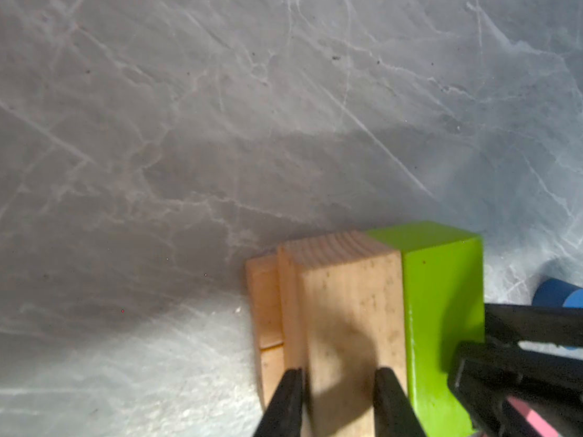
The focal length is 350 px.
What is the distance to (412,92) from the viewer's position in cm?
13.8

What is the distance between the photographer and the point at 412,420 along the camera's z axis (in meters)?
0.07

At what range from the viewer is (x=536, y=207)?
166mm

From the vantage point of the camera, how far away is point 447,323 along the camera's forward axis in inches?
4.08

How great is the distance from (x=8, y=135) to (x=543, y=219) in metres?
0.22

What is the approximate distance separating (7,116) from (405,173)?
130 mm

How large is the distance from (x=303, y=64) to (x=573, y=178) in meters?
0.16

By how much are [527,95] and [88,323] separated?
199 mm

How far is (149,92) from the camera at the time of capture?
0.11 meters

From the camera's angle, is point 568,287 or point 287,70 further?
point 568,287

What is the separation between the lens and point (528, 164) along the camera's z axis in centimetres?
16.1

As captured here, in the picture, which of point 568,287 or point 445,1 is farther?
point 568,287

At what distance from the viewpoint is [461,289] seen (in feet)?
0.34

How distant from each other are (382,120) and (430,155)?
0.03 m

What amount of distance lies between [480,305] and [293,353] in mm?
59

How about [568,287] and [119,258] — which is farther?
[568,287]

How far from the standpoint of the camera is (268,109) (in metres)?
0.12

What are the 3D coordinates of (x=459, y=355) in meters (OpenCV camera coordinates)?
(0.048, 0.036, 0.097)

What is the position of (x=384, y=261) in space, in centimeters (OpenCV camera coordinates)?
(2.6, 1.1, 9.5)

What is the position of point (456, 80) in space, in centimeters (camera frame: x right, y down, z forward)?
(7.2, -5.7, 14.3)

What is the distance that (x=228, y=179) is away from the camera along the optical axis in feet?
0.41
